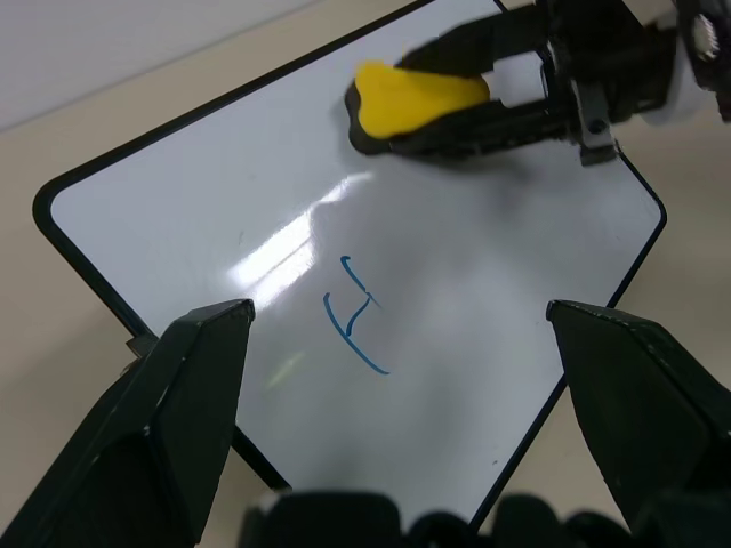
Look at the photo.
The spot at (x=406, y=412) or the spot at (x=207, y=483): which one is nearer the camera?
spot at (x=207, y=483)
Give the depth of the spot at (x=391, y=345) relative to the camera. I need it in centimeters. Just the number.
17.8
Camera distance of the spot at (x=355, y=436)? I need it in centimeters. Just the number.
16.0
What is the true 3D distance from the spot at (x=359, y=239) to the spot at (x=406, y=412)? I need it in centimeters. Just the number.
7.1
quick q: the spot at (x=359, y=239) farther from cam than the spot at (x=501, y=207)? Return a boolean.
False
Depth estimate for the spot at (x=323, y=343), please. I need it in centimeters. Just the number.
16.6
